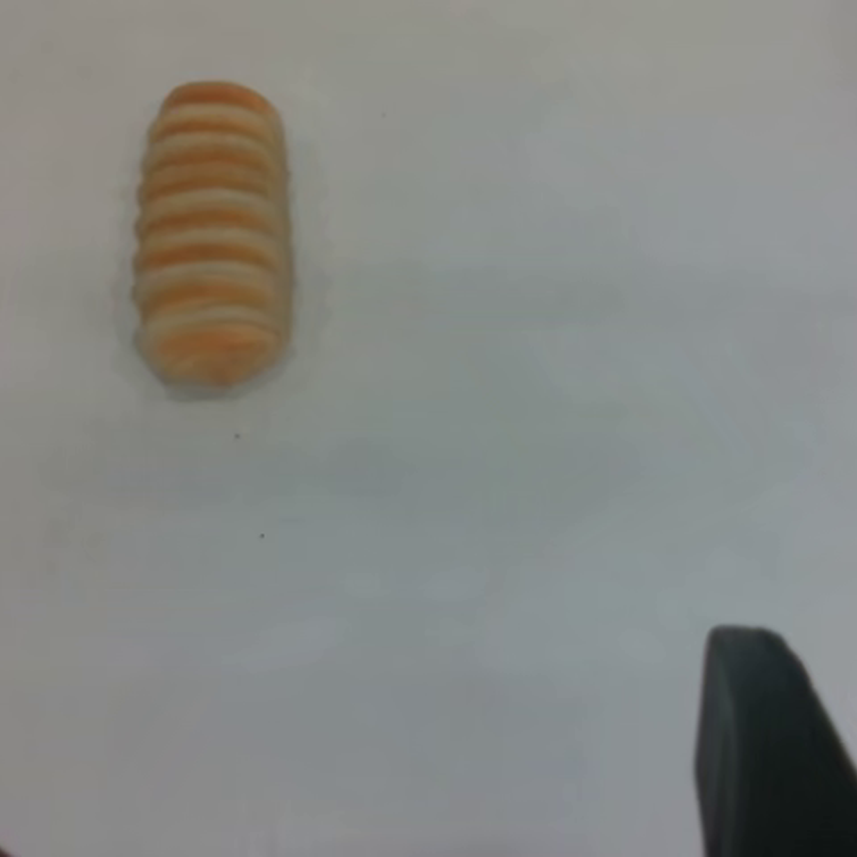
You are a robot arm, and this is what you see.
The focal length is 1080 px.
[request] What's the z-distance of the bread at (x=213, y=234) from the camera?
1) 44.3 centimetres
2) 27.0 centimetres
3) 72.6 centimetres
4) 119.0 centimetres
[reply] 1
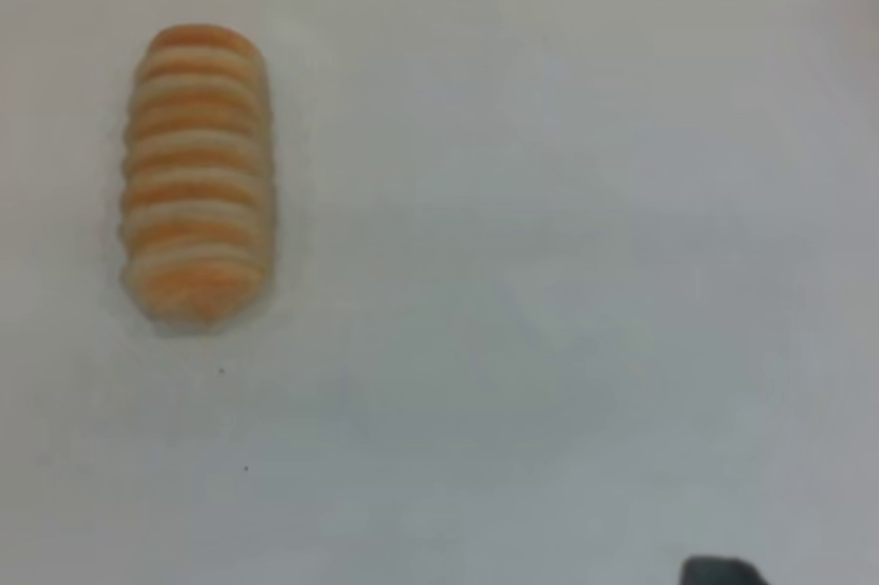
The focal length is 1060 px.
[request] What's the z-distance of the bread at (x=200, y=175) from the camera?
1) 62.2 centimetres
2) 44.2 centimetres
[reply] 2
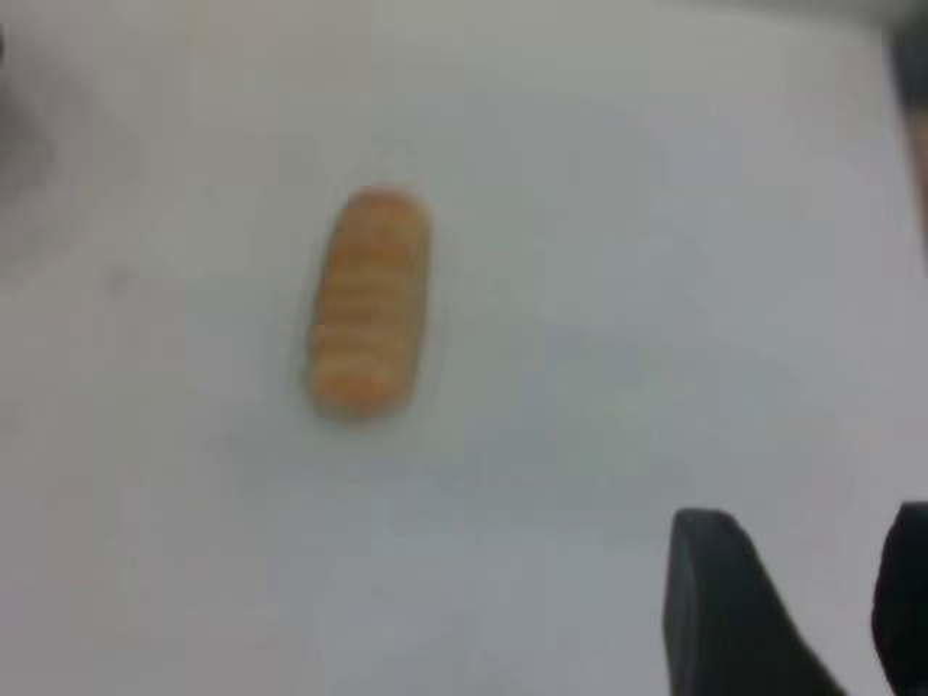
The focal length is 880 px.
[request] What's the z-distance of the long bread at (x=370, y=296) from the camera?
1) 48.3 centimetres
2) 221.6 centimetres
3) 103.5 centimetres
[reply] 1
